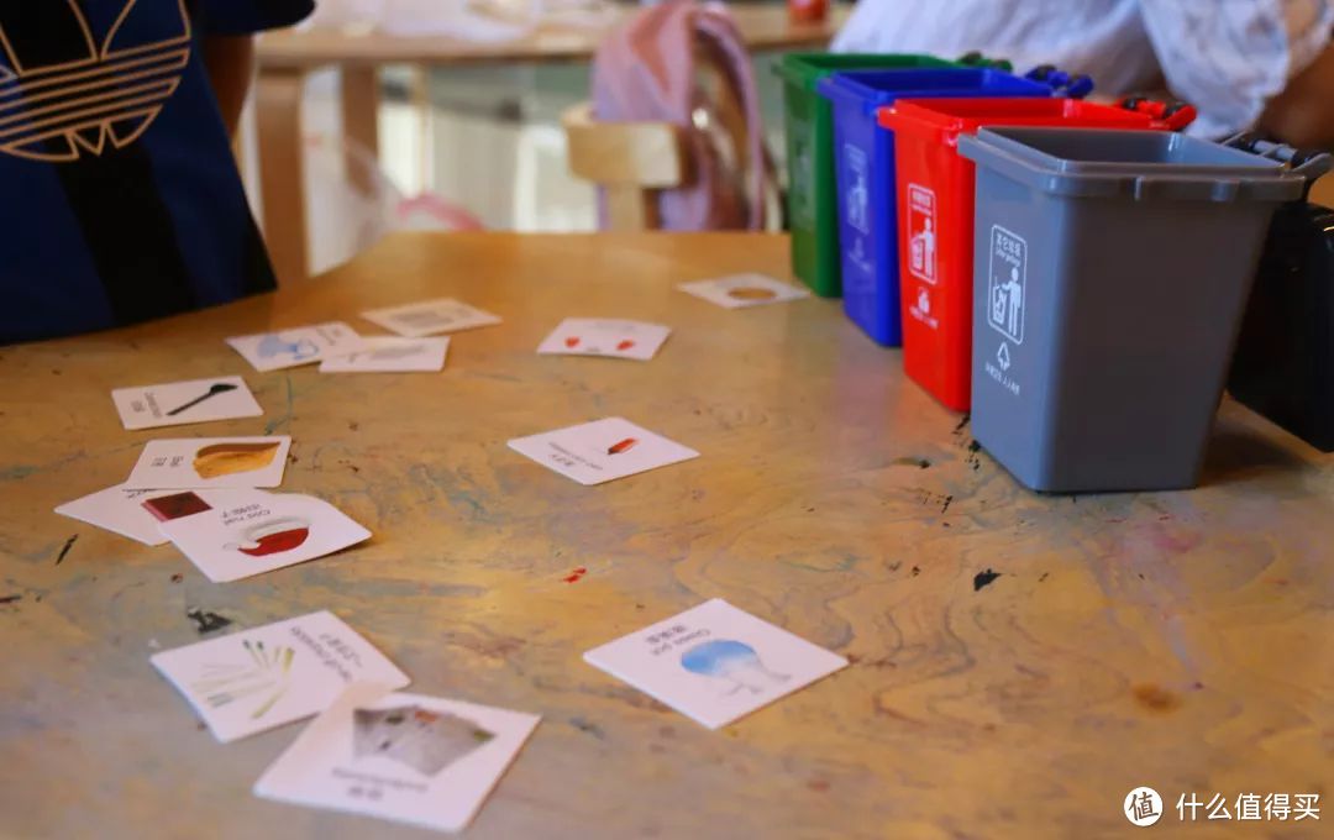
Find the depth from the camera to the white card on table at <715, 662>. Roughly 58.2 cm.
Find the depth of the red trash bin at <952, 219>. Roughly 74.5 cm.
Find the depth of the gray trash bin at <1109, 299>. Roughly 66.3 cm.
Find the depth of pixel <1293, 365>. Roughly 72.9 cm.
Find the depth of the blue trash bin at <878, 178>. Roughly 83.0 cm.
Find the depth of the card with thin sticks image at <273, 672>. Roughly 57.4 cm.
